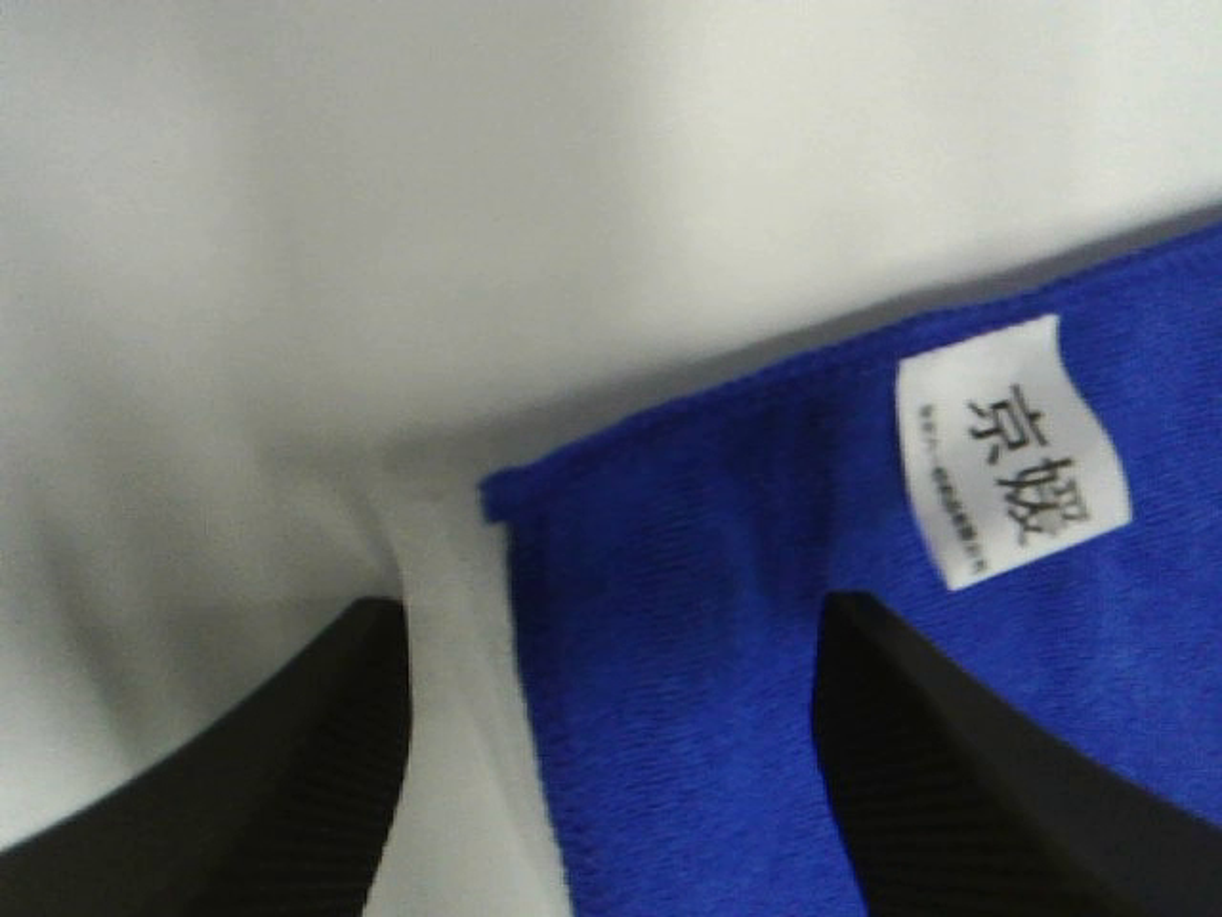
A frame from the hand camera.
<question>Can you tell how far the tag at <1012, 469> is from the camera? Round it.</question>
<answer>Approximately 0.13 m.</answer>
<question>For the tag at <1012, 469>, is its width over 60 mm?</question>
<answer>No.</answer>
